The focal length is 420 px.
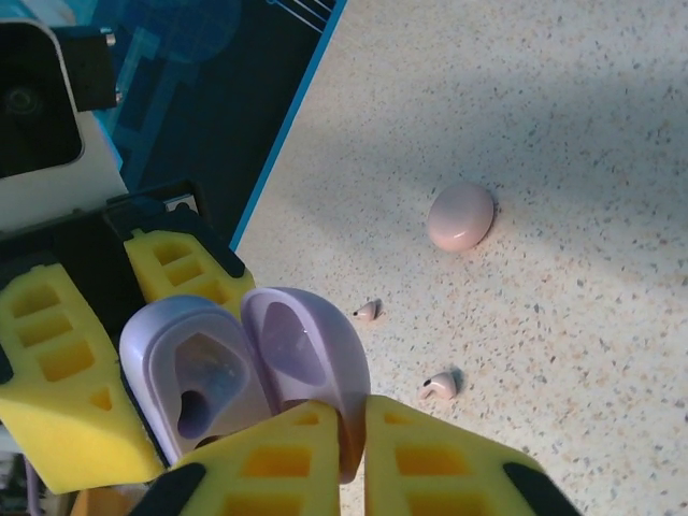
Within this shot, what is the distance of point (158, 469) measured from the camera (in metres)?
0.088

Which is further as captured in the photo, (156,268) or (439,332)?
(439,332)

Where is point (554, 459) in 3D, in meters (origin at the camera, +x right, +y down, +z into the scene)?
(0.101, 0.095, 0.202)

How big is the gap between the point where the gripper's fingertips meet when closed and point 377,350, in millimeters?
242

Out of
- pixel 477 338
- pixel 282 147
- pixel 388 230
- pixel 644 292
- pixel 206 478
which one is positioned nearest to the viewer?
pixel 206 478

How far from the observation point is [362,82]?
503 millimetres

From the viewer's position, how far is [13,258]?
13.0cm

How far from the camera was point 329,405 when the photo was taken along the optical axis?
0.274 feet

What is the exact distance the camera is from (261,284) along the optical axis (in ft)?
1.852

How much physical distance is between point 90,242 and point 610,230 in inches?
9.19

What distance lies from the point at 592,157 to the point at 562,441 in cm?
15.2

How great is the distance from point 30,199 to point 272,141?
632 millimetres

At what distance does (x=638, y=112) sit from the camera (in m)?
0.220

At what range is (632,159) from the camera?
215 millimetres

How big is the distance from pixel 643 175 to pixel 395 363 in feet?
0.632

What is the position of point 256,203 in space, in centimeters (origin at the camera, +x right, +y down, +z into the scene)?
(-15.3, -10.0, 72.2)

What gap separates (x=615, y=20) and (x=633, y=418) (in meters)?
0.225

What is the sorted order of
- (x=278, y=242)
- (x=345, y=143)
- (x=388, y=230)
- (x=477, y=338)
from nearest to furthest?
(x=477, y=338) → (x=388, y=230) → (x=345, y=143) → (x=278, y=242)

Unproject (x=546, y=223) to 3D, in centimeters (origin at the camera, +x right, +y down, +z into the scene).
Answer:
(11.7, -2.3, 24.4)

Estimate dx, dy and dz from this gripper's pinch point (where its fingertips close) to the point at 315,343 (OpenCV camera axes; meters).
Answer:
(-0.007, -0.020, -0.016)

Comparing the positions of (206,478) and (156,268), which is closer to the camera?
(206,478)

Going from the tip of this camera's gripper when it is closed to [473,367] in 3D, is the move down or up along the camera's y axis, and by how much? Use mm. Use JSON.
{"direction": "down", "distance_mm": 29}

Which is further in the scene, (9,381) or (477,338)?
(477,338)

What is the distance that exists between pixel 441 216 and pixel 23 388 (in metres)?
0.248

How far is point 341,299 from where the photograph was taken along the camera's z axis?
39.6 cm

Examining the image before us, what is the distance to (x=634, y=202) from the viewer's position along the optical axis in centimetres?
20.8

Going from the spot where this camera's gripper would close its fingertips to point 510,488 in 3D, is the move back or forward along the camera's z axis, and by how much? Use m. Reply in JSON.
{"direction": "back", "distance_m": 0.037}
